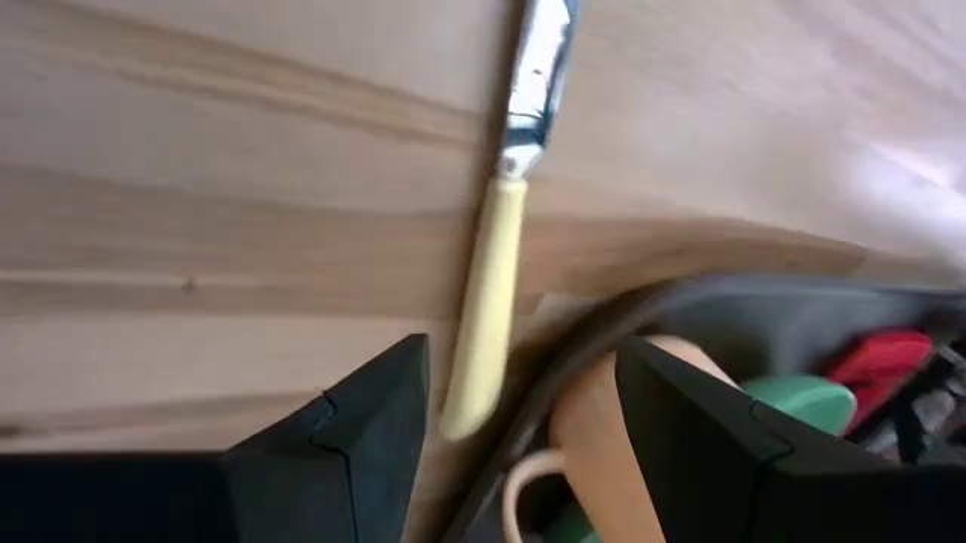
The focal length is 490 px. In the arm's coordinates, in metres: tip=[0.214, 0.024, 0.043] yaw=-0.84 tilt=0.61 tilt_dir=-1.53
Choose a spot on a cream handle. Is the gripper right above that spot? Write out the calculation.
Cream handle: pixel (480, 353)
Spot straight below the gripper: (442, 244)
Offset right in the picture ≈ 0.006 m
Offset up in the picture ≈ -0.039 m
Picture right, in the arm's axes = (cos(yaw), sin(yaw)) = (cos(-0.84), sin(-0.84)) = (0.667, -0.745)
Picture up, in the arm's axes = (-sin(yaw), cos(yaw)) = (0.745, 0.667)
Move = offset right · picture right + offset up · picture up = 0.006 · (0.667, -0.745) + (-0.039) · (0.745, 0.667) = (-0.025, -0.030) m
Goal = tip + move = (0.214, 0.024) + (-0.025, -0.030) = (0.189, -0.006) m
Length of the move = √((-0.025)² + (-0.030)²) = 0.039 m
Lined up (within 0.02 m)? 0.039 ≥ 0.02, so no
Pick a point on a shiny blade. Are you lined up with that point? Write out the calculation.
Shiny blade: pixel (541, 50)
Spot straight below the gripper: (442, 244)
Offset right in the picture ≈ 0.026 m
Offset up in the picture ≈ 0.051 m
Picture right, in the arm's axes = (cos(yaw), sin(yaw)) = (cos(-0.84), sin(-0.84)) = (0.667, -0.745)
Picture up, in the arm's axes = (-sin(yaw), cos(yaw)) = (0.745, 0.667)
Move = offset right · picture right + offset up · picture up = 0.026 · (0.667, -0.745) + 0.051 · (0.745, 0.667) = (0.055, 0.015) m
Goal = tip + move = (0.214, 0.024) + (0.055, 0.015) = (0.269, 0.039) m
Length of the move = √(0.055² + 0.015²) = 0.057 m
Lined up (within 0.02 m)? 0.057 ≥ 0.02, so no
